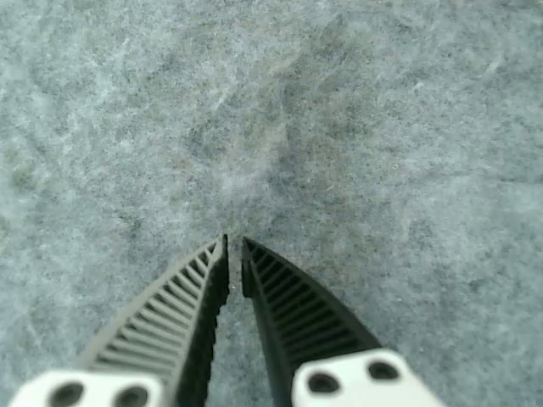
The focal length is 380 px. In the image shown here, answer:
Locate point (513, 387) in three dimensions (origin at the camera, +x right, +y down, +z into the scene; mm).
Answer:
(84, 63, 132)

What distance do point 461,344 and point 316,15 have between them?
13.9cm

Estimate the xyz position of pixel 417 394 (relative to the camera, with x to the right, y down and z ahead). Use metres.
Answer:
(0.026, 0.034, 0.069)

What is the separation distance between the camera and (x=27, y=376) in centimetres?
13.1

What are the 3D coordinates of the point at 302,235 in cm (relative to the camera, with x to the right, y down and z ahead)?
(1.2, 1.1, 14.2)

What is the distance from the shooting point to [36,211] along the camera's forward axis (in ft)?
0.469

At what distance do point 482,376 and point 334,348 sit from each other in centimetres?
8.1

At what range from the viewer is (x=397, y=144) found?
0.149m

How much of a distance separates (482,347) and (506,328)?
0.44 inches

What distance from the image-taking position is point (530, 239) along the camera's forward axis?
14.2 cm

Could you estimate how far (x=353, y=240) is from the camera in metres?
0.141

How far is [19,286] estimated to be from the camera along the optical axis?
0.451 ft

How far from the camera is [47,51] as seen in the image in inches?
6.14

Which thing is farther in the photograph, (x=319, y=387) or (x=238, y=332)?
(x=238, y=332)

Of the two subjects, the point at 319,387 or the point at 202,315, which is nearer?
the point at 319,387

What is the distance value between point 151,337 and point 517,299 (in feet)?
0.414

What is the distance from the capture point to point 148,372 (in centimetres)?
8.0

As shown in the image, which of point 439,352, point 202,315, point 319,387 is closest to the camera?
point 319,387

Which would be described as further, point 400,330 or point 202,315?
point 400,330

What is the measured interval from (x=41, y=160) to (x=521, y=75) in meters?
0.192

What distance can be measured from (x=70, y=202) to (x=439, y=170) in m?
0.140

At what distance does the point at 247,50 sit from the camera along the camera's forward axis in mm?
156

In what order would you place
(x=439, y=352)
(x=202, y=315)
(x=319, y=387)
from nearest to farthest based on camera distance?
(x=319, y=387)
(x=202, y=315)
(x=439, y=352)
